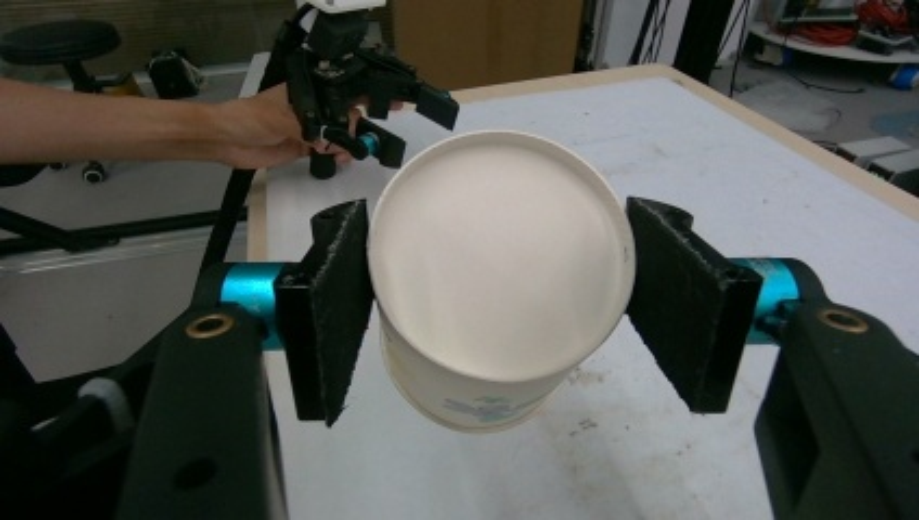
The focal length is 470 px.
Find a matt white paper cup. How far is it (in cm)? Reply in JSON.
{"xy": [501, 245], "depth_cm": 10.1}
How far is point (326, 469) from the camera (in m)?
0.238
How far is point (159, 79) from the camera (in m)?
2.436
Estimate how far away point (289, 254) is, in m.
0.364
